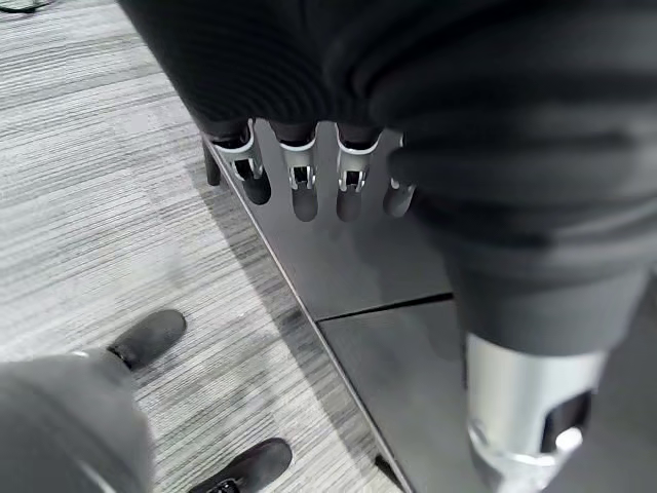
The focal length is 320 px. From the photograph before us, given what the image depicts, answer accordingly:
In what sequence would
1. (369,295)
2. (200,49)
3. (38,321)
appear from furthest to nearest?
(38,321) → (369,295) → (200,49)

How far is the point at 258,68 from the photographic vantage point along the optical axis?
0.07 m

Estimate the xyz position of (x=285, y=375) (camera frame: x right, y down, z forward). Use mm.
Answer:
(-92, 206, 600)

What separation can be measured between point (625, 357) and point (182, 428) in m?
0.59

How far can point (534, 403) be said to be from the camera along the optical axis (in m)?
0.08

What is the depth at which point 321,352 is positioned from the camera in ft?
2.08

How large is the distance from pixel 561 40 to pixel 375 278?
0.25 m

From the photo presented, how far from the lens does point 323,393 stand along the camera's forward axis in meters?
0.62

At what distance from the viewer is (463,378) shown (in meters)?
0.24

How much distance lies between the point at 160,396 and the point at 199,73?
1.910 ft

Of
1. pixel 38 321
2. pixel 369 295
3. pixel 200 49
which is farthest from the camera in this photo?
pixel 38 321

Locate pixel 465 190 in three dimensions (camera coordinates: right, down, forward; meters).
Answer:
(0.025, -0.014, 0.061)

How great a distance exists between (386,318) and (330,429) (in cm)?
40.8

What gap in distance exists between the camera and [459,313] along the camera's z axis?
85 millimetres

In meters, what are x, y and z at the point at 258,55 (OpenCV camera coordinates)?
(-0.016, -0.043, 0.065)

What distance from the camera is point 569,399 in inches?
3.00

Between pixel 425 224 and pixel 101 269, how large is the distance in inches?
24.57

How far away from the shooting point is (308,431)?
23.33 inches

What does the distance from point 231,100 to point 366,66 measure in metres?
0.04

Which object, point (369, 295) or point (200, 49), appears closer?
point (200, 49)

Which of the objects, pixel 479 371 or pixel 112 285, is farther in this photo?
pixel 112 285

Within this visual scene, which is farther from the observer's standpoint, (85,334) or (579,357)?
(85,334)

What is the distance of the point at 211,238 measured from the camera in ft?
2.00
